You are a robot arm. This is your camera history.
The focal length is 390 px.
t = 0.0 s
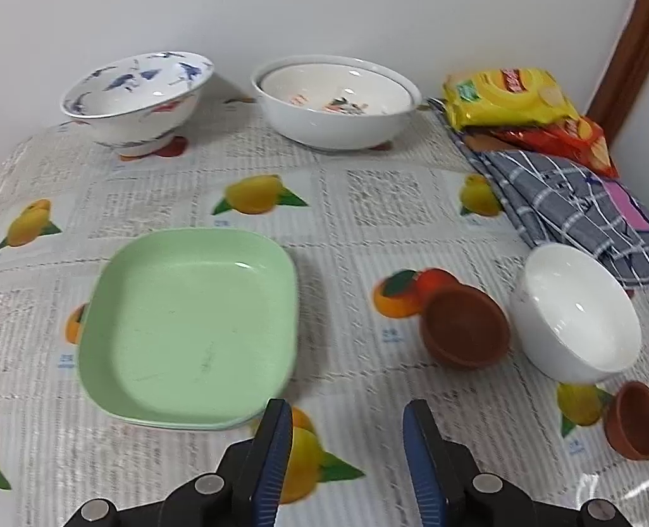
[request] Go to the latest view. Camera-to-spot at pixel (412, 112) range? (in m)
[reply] 0.395 meters
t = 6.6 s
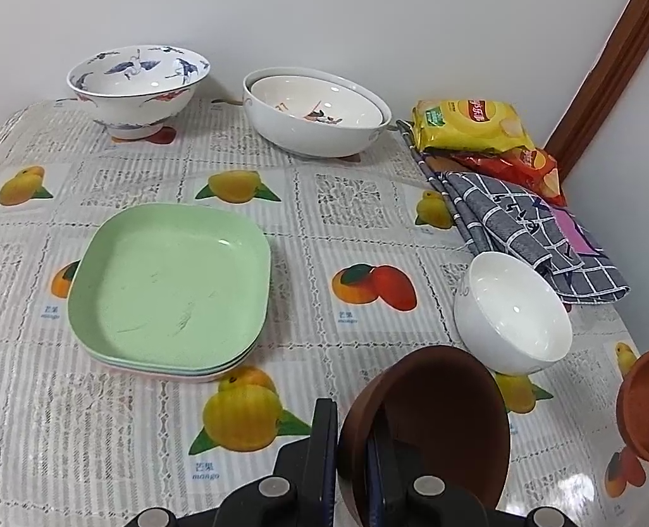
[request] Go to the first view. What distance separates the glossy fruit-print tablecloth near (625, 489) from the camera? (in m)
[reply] 0.204 meters
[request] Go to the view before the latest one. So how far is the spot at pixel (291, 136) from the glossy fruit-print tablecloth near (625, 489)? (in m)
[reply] 0.470 meters
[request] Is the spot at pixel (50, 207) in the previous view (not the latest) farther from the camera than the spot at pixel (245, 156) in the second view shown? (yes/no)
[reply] No
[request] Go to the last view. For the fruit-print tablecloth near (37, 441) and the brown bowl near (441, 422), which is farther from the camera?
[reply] The fruit-print tablecloth
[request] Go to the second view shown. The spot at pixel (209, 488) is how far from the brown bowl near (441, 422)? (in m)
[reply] 0.162 meters
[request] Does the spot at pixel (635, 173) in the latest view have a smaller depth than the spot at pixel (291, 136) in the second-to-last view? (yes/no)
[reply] No
